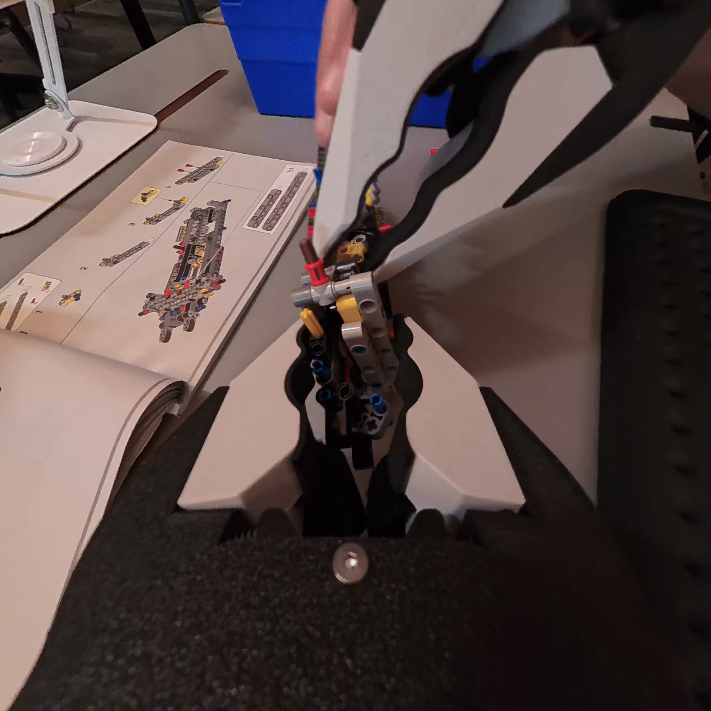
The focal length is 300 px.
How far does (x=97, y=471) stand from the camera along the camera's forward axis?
0.15 metres

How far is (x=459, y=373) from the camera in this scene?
0.10 meters

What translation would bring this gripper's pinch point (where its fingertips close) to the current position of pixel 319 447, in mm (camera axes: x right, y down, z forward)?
(-20, 66, 14)

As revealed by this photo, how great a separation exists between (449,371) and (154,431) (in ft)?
0.59

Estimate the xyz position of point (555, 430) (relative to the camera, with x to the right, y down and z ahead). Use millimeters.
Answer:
(119, 45, 178)

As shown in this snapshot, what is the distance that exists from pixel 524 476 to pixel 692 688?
13.8 cm

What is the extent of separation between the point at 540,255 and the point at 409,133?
21.5 centimetres

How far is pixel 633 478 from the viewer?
150mm

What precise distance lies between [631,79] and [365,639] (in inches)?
6.02

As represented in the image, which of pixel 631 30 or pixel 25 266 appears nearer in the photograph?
pixel 631 30

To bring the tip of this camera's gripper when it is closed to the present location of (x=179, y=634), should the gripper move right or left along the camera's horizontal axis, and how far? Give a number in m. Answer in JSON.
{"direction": "left", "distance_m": 0.025}

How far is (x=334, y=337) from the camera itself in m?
0.12

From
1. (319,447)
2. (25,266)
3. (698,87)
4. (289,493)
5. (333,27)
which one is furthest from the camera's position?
(25,266)

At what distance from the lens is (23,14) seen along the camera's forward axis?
1.69 metres

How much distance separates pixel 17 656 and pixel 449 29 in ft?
0.92

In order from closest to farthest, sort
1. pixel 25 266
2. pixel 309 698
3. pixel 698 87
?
pixel 309 698 < pixel 698 87 < pixel 25 266

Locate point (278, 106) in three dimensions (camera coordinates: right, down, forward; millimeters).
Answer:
(-91, -296, 354)

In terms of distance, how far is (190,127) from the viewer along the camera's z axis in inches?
14.05

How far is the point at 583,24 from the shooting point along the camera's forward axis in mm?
85

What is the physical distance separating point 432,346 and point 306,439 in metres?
0.06

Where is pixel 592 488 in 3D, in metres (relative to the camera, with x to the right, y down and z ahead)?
(0.129, 0.072, 0.162)

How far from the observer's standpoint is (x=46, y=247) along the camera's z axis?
0.863 feet

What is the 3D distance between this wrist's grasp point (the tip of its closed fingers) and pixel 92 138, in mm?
426

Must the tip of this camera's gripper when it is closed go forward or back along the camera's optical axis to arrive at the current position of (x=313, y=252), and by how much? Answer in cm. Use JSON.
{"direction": "back", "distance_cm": 5.1}

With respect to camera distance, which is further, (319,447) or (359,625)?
(319,447)

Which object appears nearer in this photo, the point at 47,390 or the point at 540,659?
the point at 540,659

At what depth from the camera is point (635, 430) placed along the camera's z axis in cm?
16.1
